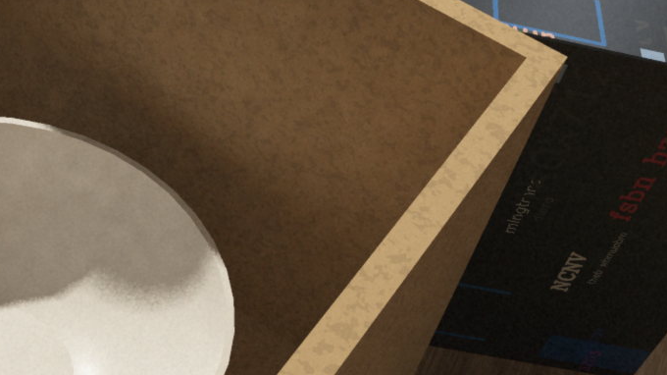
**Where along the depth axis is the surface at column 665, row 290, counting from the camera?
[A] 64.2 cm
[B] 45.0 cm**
[B]

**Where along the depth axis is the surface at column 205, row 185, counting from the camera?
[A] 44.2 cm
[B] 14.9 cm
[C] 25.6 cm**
[A]

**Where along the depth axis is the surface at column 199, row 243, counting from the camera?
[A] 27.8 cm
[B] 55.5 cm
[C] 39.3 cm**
[C]

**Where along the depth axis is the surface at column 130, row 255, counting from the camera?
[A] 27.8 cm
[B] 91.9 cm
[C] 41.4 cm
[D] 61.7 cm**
[C]

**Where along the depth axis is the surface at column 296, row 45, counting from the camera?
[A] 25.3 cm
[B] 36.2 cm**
[B]

